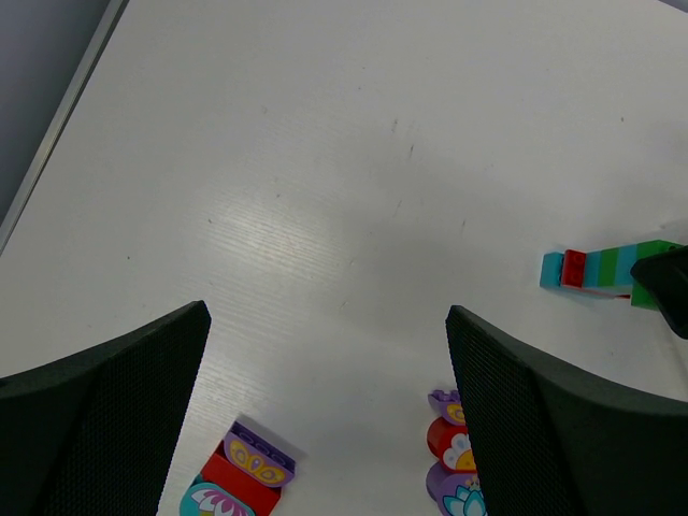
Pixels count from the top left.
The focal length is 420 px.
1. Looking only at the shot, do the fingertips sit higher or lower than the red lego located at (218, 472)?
higher
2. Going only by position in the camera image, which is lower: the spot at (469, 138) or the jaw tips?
the jaw tips
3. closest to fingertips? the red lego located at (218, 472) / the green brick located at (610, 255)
red lego
